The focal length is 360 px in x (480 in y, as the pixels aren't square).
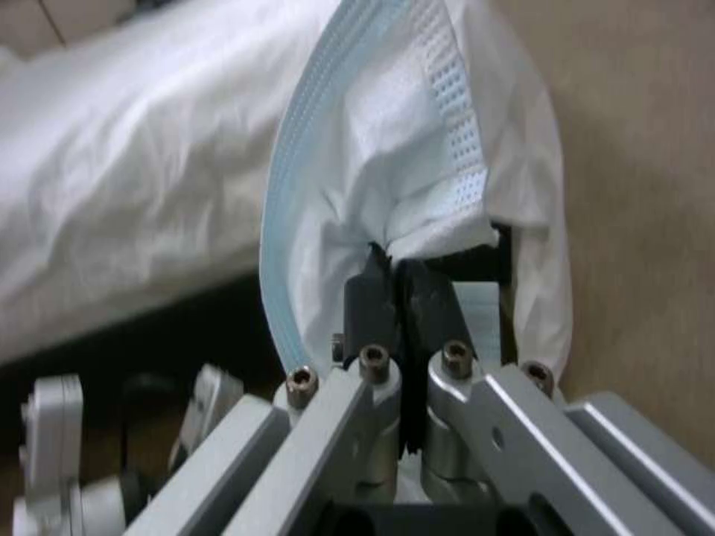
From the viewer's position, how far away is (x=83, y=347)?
23.62 inches

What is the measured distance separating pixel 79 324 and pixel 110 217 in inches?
6.74

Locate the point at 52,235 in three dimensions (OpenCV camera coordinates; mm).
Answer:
(-432, -32, 502)

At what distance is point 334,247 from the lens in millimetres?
134

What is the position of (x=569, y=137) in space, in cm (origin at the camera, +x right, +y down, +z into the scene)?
(66.8, -31.0, 115.6)

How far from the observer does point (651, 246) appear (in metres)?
0.805

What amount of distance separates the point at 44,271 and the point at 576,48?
73.91 inches

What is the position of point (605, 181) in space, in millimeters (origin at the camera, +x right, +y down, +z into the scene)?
(668, -174, 986)

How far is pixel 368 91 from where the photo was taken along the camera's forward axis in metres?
0.127

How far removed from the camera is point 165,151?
1.569 feet

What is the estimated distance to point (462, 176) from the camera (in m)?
0.125

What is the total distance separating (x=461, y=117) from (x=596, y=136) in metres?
1.252

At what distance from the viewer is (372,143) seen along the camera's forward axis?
12.6cm

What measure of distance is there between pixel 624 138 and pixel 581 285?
1.691 feet

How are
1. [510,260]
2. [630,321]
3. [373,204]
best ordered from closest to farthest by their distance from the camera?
[373,204]
[510,260]
[630,321]

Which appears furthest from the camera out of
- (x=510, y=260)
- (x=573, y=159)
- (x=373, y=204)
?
(x=573, y=159)

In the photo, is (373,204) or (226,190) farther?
(226,190)

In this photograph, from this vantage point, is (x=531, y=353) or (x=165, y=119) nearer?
(x=165, y=119)

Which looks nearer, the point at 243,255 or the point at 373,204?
the point at 373,204

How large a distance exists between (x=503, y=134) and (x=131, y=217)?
508 millimetres

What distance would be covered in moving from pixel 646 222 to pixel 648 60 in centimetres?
75.0

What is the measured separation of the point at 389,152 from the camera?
12.6cm

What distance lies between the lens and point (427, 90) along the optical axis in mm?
121
